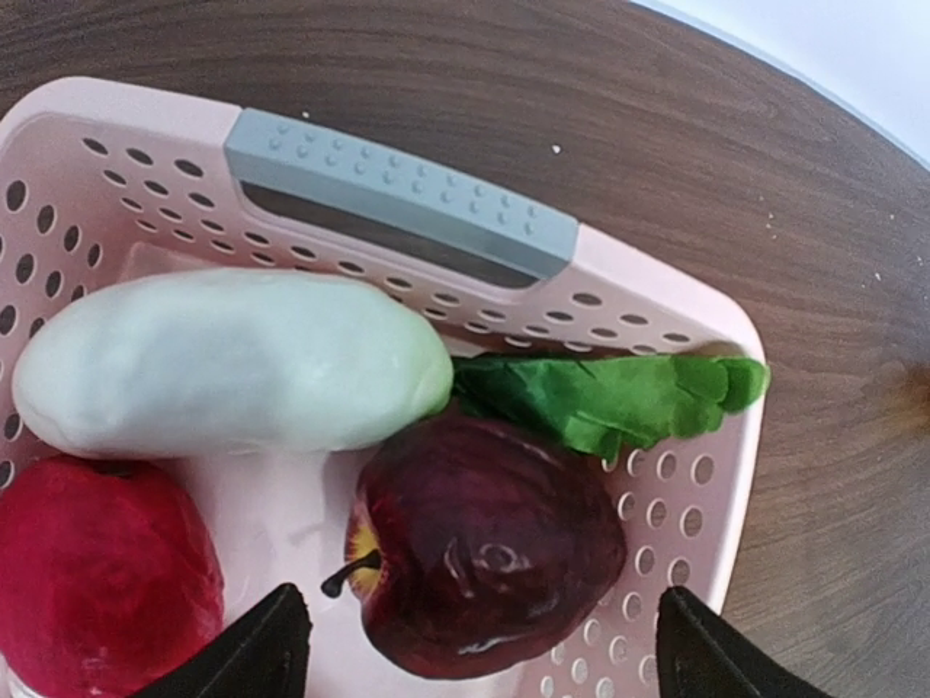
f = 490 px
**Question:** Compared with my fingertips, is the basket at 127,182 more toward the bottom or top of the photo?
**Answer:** The basket at 127,182 is nearer the top of the photo than the fingertips.

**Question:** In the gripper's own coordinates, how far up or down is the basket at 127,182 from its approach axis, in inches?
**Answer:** Move the gripper 3.5 inches up.

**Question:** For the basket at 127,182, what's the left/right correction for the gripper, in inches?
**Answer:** From here, 3.8 inches left.

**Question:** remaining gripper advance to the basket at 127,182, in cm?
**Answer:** Around 5.1 centimetres to go.

